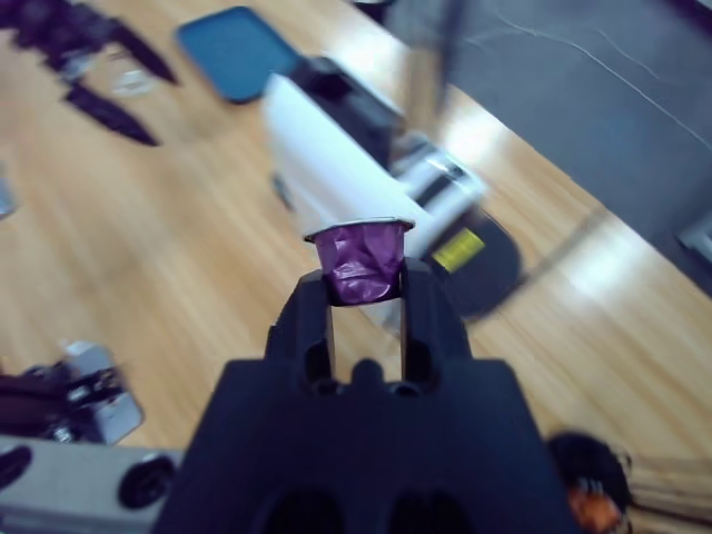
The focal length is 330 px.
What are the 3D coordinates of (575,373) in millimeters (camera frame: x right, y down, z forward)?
(270, 117, 423)

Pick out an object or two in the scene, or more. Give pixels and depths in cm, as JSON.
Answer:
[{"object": "coffee machine", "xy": [346, 167], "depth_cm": 26.6}, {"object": "purple capsule", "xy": [362, 259], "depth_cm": 10.8}]

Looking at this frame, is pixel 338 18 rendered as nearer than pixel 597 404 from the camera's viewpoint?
No

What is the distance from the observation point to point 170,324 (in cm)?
40.6

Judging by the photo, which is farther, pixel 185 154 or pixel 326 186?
pixel 185 154

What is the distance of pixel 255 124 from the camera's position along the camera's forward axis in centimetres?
53.7

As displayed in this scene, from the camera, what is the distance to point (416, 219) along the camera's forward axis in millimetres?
244

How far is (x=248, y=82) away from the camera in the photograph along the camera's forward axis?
1.859ft

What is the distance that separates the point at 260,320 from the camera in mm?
416

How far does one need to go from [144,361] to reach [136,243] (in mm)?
163

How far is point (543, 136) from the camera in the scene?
1.586 meters

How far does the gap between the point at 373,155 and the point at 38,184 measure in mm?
524

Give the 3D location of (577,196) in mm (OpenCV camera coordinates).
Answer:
(342, -139, 530)

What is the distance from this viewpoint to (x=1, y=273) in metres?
0.411

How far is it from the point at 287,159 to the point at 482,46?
203.8cm

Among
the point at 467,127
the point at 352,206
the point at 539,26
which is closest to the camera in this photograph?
the point at 352,206

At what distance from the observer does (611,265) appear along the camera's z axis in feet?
1.599

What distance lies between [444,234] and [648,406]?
1.237 feet
